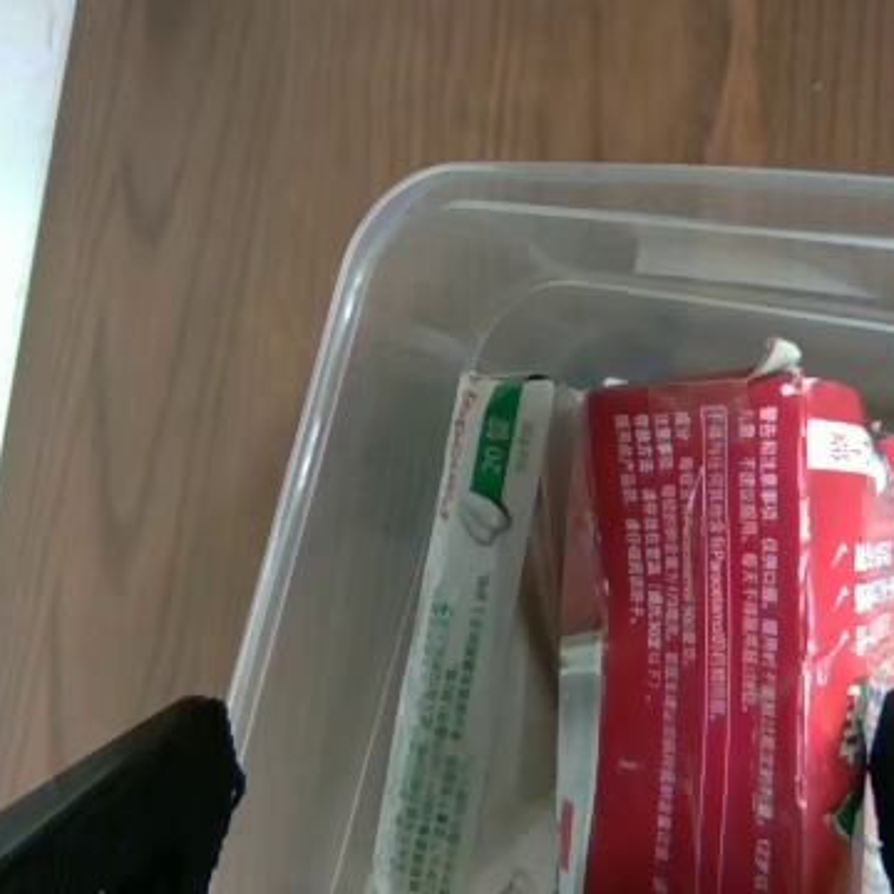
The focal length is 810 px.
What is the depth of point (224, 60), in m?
0.334
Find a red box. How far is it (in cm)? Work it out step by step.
Location: (746, 492)
Opposite edges: (603, 630), (861, 631)
Span in pixels = sqrt((861 - 603)**2 + (631 - 630)**2) = 258 px
True span ~ 3.2 cm
Depth = focal length * true span / span in pixels = 810 * 3.2 / 258 = 10.0 cm
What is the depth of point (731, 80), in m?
0.212
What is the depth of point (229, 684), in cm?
28.2
